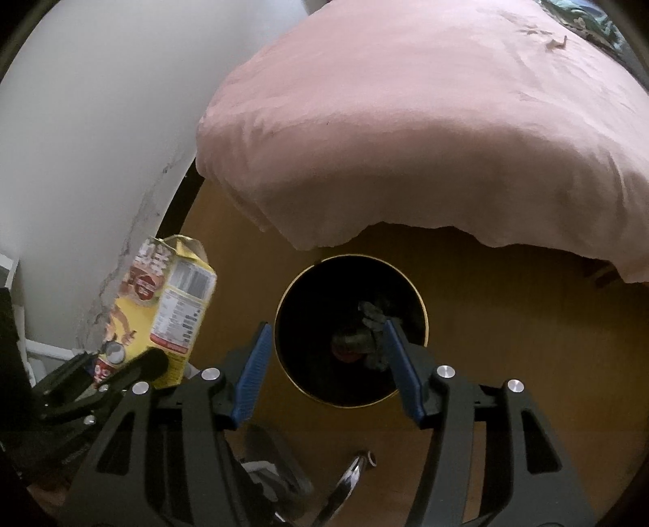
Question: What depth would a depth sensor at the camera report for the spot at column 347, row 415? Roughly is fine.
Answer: ~55 cm

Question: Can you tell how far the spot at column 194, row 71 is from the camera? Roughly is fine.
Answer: ~76 cm

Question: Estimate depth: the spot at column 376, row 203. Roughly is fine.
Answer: ~34 cm

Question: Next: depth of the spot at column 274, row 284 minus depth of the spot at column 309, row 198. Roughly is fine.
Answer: ~37 cm

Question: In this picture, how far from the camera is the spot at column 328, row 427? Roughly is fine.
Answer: ~55 cm

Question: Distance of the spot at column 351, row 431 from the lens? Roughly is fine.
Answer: ~53 cm

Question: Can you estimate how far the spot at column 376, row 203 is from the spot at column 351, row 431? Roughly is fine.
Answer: ~55 cm

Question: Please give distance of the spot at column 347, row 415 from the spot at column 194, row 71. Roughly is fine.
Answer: ~145 cm

